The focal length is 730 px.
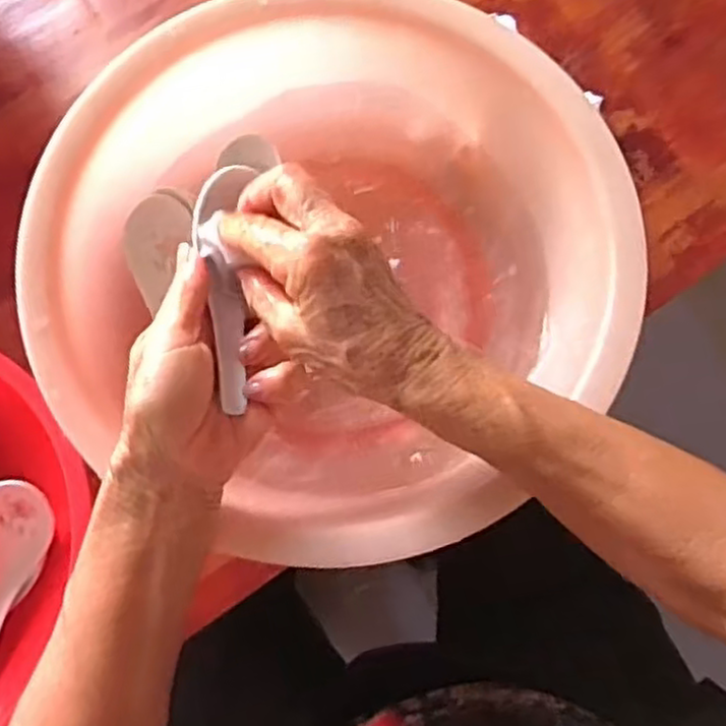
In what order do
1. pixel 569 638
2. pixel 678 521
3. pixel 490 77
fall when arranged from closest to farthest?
pixel 678 521, pixel 490 77, pixel 569 638

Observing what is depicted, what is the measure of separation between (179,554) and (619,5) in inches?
19.67

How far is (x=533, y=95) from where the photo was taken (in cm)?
42.1

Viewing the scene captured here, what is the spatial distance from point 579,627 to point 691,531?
0.276m

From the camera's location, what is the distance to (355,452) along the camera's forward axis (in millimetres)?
462

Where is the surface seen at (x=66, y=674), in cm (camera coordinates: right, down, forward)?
(-12.2, 12.8, 30.5)

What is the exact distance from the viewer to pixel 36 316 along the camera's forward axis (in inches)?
14.90

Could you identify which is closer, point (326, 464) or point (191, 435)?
point (191, 435)

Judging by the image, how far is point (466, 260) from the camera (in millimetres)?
490

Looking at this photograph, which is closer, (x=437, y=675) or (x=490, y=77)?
(x=490, y=77)

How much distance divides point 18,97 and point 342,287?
0.373 metres

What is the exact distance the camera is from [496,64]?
42.3 centimetres

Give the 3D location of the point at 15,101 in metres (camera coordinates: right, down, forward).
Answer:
(-0.261, -0.196, 0.529)

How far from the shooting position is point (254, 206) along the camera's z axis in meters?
0.354

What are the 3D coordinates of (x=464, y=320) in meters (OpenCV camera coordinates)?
(0.064, -0.027, 0.469)

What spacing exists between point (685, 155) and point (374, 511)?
345 millimetres

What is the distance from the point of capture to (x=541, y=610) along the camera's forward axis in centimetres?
55.3

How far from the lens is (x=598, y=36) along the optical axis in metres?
0.537

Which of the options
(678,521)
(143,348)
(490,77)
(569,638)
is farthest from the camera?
(569,638)

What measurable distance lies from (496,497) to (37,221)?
28.0 centimetres

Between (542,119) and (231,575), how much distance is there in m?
0.328

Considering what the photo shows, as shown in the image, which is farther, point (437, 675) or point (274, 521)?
point (437, 675)

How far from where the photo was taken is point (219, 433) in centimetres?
34.0
